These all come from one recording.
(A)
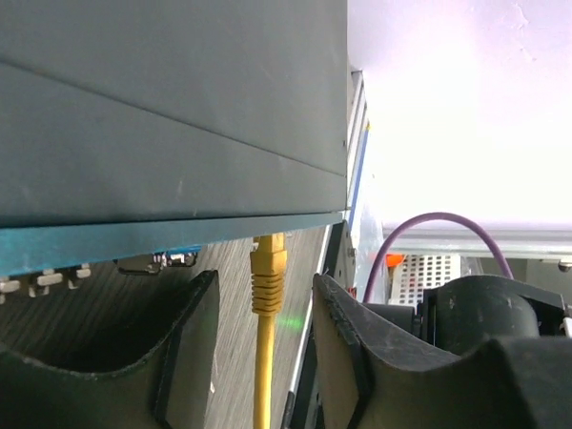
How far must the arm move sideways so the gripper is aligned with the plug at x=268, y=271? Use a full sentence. Measured left/right from the fingertips, the plug at x=268, y=271 sits 0.2 cm right.
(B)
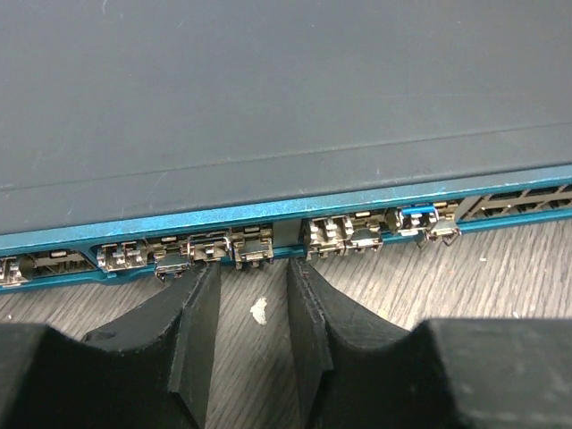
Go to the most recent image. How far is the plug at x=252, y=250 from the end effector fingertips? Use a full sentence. The plug at x=252, y=250 lies roughly 1.9 cm from the fingertips.
